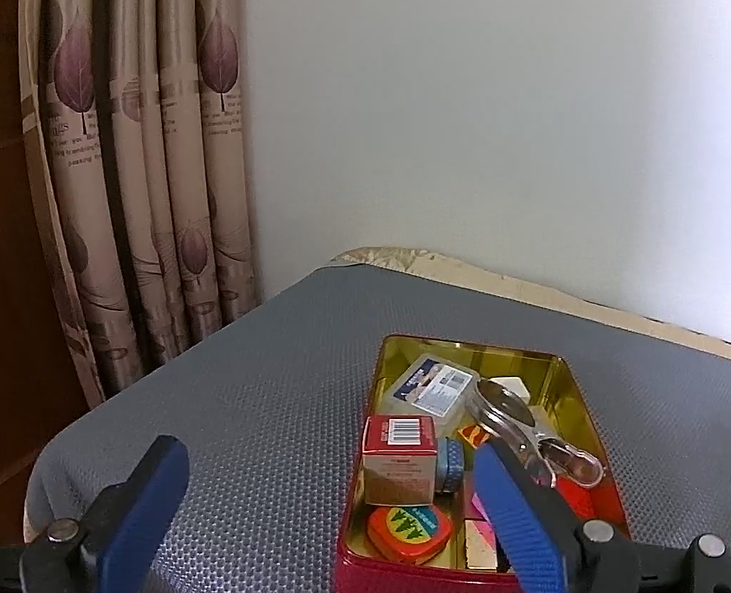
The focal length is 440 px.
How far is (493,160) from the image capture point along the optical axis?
2.186 feet

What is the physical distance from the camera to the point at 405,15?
0.63 meters

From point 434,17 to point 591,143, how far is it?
1.062ft

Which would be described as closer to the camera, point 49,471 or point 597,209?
point 49,471

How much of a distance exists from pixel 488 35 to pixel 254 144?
53.6 centimetres

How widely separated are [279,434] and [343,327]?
0.606 feet

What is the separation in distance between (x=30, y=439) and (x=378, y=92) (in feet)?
3.03

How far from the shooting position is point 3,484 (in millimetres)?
554

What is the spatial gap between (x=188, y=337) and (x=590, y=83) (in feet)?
2.80

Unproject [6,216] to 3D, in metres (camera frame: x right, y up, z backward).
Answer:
(-0.598, 0.147, -0.538)

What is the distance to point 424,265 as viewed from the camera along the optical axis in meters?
0.68

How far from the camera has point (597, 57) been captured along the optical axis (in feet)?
1.69

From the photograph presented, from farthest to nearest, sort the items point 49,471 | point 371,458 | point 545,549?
point 49,471 → point 371,458 → point 545,549

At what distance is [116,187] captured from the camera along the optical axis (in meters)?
0.63

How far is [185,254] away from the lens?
76.0 centimetres

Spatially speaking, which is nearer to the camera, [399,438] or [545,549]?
[545,549]

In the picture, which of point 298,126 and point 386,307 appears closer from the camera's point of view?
point 386,307

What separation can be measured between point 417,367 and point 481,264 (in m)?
0.43

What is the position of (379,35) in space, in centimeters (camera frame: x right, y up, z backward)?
(3.3, 45.8, -66.1)

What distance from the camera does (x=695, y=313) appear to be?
57.4cm

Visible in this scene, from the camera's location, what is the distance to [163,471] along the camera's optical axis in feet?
0.28

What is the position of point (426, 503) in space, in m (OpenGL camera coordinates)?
(0.041, -0.131, -0.252)

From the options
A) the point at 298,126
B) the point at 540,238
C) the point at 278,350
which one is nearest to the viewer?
the point at 278,350
